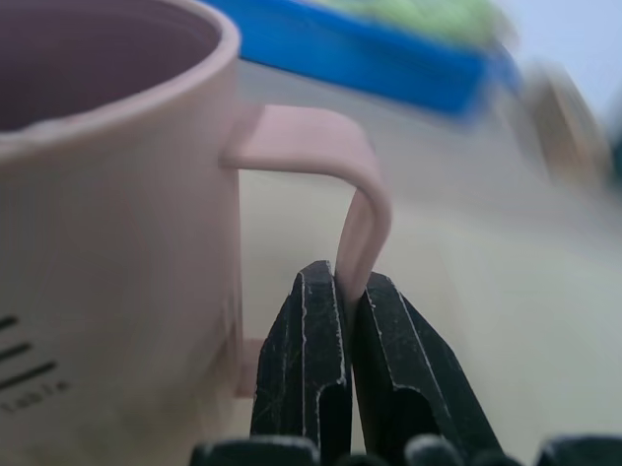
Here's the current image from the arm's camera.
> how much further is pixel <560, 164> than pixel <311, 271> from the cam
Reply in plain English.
Looks like 24.0 centimetres.
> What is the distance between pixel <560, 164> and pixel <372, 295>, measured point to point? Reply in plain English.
Looks like 32.4 centimetres.
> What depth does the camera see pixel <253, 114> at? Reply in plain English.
7.4 centimetres.
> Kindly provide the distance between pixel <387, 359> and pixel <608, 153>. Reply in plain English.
roughly 36.3 centimetres
